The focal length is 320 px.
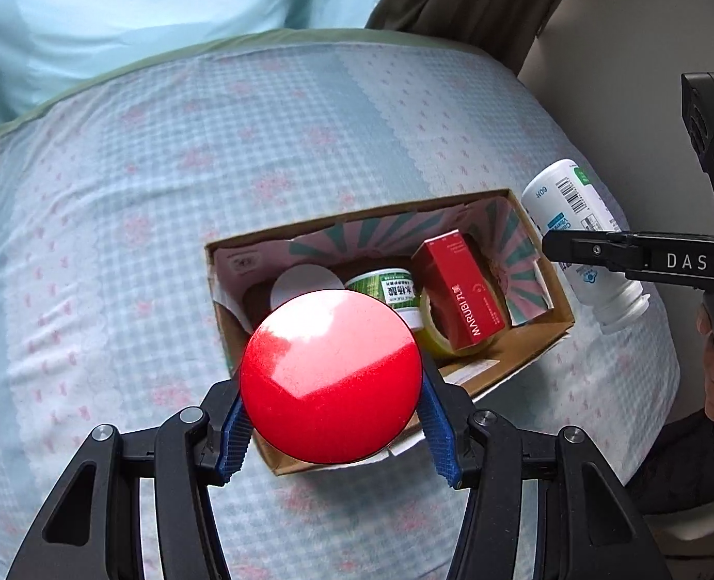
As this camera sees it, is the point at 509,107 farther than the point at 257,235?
Yes

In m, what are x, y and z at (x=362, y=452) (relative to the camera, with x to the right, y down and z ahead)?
(0.002, 0.046, 0.081)

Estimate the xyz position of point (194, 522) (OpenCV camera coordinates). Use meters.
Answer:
(-0.029, 0.044, 0.042)

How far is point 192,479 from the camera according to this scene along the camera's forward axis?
5.3 cm

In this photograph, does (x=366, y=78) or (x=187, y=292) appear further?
(x=366, y=78)

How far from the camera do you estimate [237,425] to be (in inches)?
3.19

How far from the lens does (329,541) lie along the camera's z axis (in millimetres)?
241

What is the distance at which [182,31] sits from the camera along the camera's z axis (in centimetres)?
53.5

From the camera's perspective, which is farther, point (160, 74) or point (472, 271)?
point (160, 74)

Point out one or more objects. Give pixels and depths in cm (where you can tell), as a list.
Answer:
- tape roll [435, 339]: 29.8 cm
- white lid [306, 284]
- open cardboard box [543, 344]: 26.1 cm
- checked bedspread [107, 248]: 28.0 cm
- red carton [463, 292]: 27.4 cm
- red-capped jar [331, 377]: 8.8 cm

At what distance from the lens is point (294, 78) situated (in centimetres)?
42.8

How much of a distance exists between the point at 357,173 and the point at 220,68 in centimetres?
31.9

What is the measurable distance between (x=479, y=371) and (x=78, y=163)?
567mm

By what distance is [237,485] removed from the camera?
0.243 metres

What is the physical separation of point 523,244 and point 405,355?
287mm

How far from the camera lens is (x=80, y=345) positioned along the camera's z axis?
0.240 meters

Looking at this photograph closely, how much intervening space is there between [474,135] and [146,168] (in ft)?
1.668

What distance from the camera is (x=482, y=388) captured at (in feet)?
0.755
